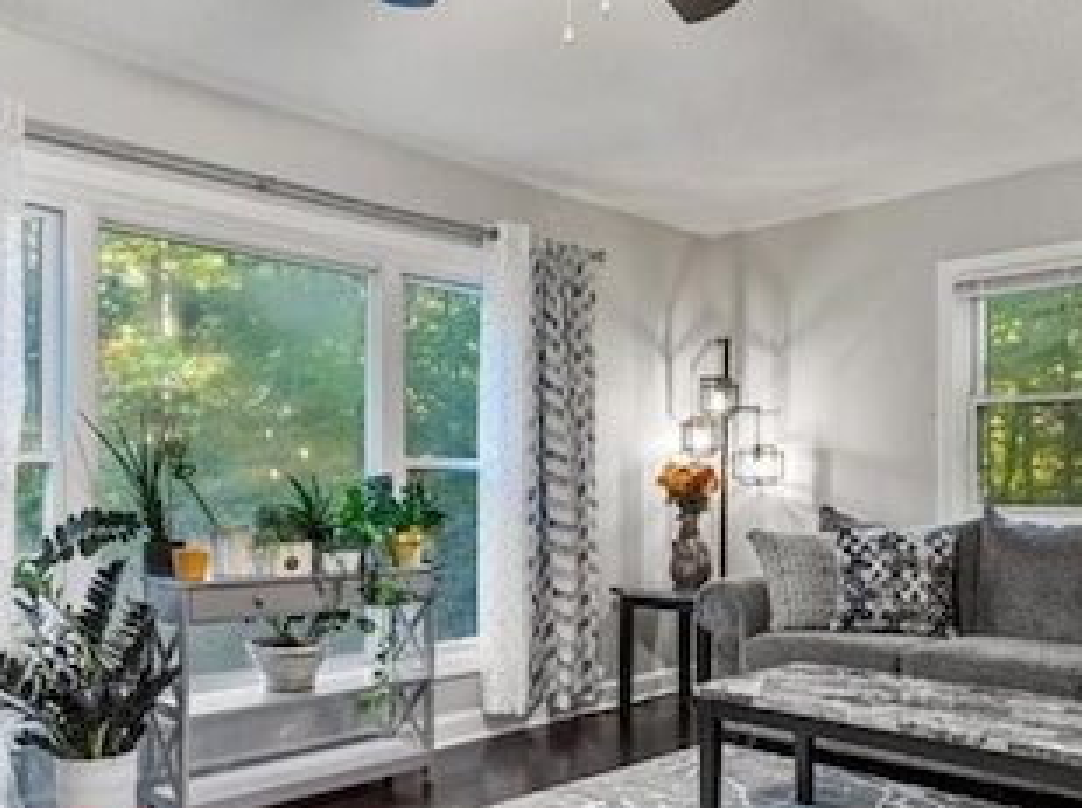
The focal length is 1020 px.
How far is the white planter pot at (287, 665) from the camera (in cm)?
362.9
